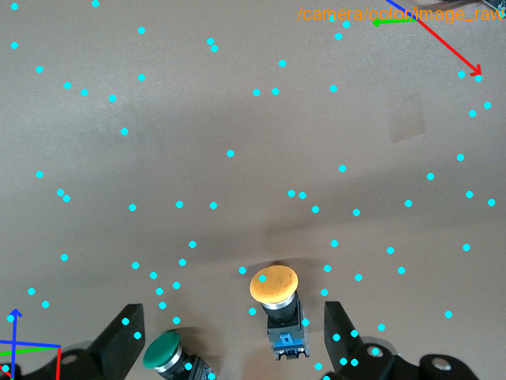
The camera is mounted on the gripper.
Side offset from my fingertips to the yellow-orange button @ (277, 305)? I'd say 28 millimetres to the right.
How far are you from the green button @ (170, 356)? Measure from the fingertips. Around 161 millimetres, I'd say.
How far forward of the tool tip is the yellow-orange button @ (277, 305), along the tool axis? About 70 millimetres along the axis.
